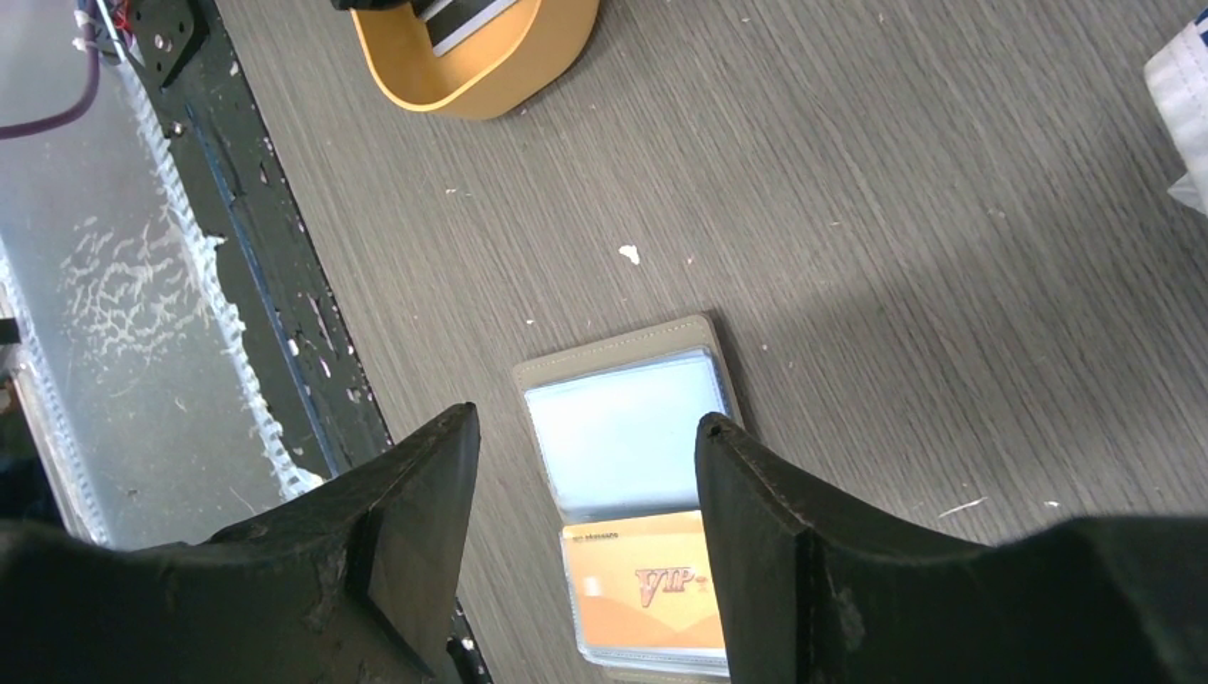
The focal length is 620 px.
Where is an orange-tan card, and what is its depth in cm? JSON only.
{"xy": [636, 556], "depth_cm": 26.1}
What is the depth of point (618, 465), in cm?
26.5
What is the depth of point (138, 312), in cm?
50.4
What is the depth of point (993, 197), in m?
0.189
